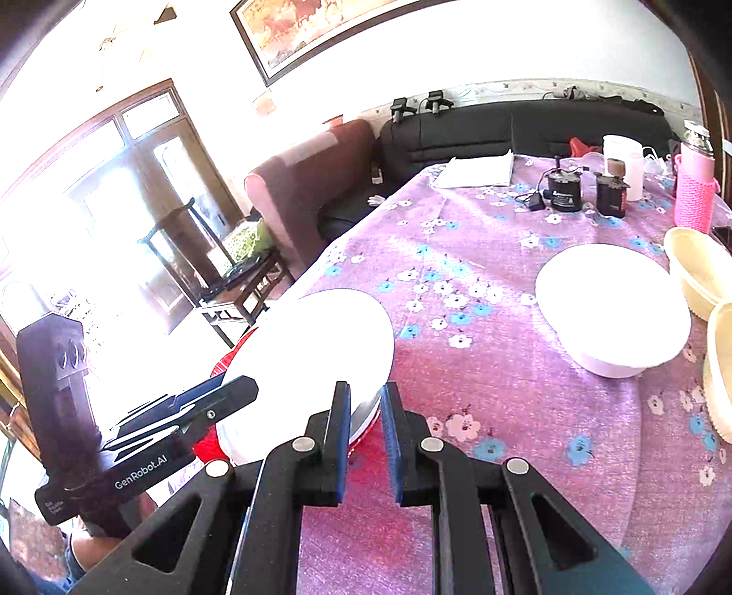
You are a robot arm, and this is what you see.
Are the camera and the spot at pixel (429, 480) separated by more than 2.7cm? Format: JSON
{"value": true}

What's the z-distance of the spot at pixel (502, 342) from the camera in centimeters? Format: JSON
{"value_cm": 23.4}

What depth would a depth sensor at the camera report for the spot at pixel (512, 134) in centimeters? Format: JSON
{"value_cm": 102.8}

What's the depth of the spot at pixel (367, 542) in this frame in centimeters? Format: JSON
{"value_cm": 14.7}

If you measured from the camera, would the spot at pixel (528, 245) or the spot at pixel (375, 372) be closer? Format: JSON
{"value": "spot at pixel (375, 372)"}

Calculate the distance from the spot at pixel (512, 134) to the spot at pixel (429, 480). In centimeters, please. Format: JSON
{"value_cm": 153.1}

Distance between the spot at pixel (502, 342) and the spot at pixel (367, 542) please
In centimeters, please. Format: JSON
{"value_cm": 20.1}

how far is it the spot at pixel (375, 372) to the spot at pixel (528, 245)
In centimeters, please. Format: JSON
{"value_cm": 29.7}

